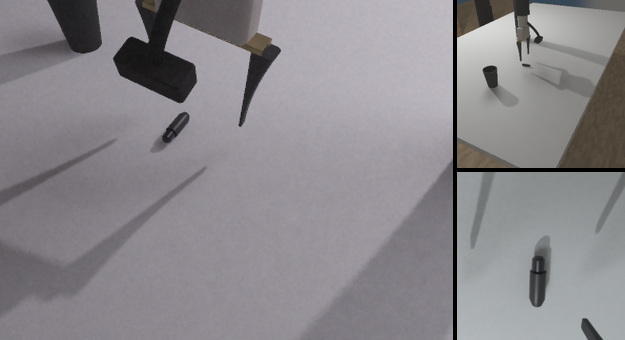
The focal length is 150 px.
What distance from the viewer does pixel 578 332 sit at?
0.188 meters

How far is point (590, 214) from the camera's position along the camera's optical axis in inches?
6.00

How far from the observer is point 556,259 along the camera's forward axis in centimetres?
15.6

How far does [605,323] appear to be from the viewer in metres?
0.194

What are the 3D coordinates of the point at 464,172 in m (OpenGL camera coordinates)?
(-0.061, 0.067, -0.115)

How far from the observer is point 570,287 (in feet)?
0.552

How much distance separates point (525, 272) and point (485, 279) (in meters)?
0.039

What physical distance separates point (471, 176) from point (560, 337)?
188 millimetres

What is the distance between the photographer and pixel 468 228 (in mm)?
127

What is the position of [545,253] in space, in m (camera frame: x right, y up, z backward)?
(0.003, 0.003, -0.151)

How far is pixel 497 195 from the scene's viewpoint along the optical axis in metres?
0.126

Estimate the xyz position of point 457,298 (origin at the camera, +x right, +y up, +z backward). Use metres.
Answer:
(-0.081, -0.041, -0.140)

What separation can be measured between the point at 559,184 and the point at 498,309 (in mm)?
132

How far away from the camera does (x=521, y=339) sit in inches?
6.73

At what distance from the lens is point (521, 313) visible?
162 mm

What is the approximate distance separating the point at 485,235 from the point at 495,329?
0.333 feet
